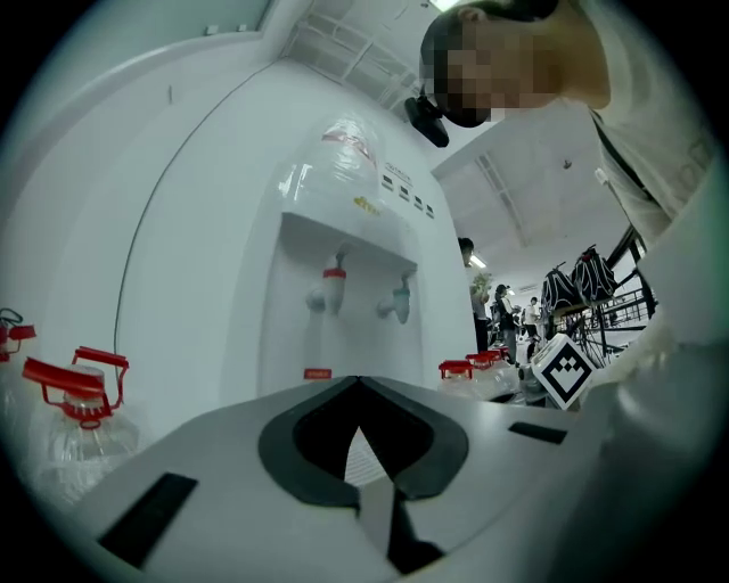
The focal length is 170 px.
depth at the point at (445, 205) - 1424 mm
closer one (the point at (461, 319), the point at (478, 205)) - The point at (461, 319)
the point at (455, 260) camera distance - 1167 mm
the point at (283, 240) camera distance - 191 mm
